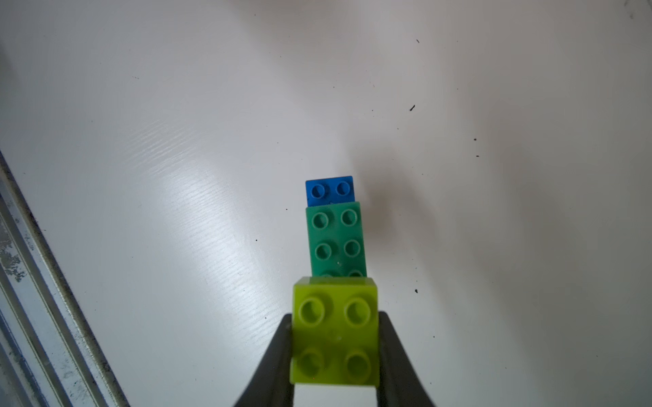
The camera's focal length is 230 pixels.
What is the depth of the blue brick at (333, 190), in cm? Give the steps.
Actual size ≈ 2.7 cm
Edges: (306, 194), (353, 188)
Size in the image = √((353 - 306)² + (194 - 188)²) = 47 px
Distance from the camera = focal length · actual size / size in the image = 230 · 2.7 / 47 = 13.2 cm
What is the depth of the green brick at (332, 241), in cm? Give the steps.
Actual size ≈ 2.8 cm
Edges: (309, 244), (363, 238)
Size in the image = √((363 - 309)² + (244 - 238)²) = 54 px
Distance from the camera = focal length · actual size / size in the image = 230 · 2.8 / 54 = 11.9 cm
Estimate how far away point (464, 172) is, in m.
0.26
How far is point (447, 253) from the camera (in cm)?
25.8
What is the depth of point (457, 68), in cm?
26.1
